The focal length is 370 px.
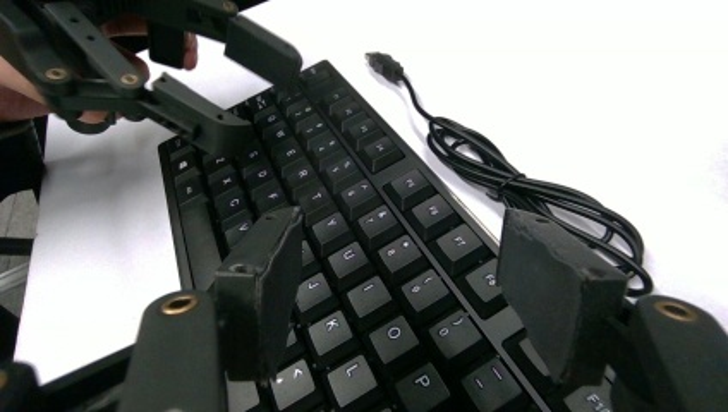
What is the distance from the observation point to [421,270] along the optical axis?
14.7cm

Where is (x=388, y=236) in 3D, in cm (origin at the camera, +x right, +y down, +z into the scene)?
(1.1, 1.3, 15.9)

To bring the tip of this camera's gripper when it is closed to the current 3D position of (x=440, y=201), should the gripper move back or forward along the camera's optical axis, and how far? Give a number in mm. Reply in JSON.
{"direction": "forward", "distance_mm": 48}

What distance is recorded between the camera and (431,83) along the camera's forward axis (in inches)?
9.83

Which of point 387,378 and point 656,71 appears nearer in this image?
point 387,378

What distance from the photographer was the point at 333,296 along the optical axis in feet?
0.48

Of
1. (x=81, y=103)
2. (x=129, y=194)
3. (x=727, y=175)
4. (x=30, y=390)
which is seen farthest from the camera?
(x=129, y=194)

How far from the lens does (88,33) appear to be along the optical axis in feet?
0.50

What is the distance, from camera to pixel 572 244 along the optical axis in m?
0.08

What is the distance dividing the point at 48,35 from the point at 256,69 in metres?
0.09

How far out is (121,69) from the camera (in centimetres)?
14.9

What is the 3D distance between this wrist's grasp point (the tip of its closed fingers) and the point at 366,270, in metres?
0.04

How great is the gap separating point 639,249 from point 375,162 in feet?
0.38

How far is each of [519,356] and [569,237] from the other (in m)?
0.06

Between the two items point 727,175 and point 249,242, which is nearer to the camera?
point 249,242

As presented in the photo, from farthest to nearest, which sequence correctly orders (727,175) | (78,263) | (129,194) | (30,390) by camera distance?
(129,194), (78,263), (727,175), (30,390)

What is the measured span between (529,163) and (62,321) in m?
0.25

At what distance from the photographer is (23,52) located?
0.14 meters

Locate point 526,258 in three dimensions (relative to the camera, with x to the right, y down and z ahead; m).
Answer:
(0.038, 0.012, 0.086)

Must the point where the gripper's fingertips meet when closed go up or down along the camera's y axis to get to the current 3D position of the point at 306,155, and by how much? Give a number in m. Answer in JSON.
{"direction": "up", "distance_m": 0.034}

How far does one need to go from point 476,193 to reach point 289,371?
0.12 m

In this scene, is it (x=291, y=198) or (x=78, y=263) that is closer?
(x=291, y=198)

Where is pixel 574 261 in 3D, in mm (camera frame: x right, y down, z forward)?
(41, 11, 72)

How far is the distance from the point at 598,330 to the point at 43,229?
303mm

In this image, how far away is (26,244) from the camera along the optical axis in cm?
105.1

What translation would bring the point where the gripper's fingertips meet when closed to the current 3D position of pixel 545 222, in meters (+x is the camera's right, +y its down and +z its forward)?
(0.035, -0.003, -0.021)

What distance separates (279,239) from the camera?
75mm
